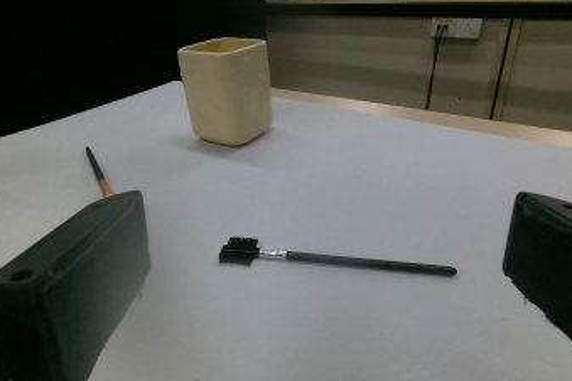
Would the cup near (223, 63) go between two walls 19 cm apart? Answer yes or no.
yes
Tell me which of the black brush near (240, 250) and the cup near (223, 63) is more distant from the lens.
cup
